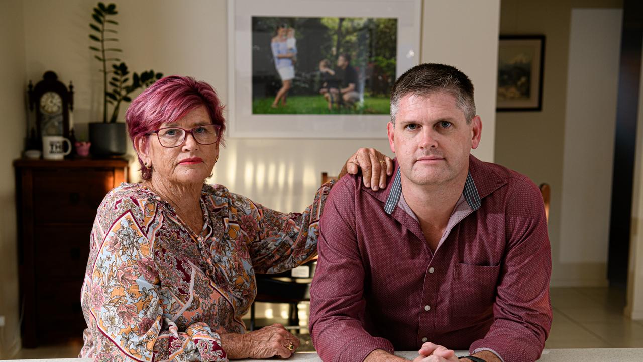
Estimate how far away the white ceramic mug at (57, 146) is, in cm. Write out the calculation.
Edges: (42, 147), (72, 147)
True size ~ 17.5 cm
Apparent size = 72 - 42 = 30 px
Focal length ~ 580 px
Depth = focal length * true size / apparent size = 580 * 17.5 / 30 = 338.3 cm
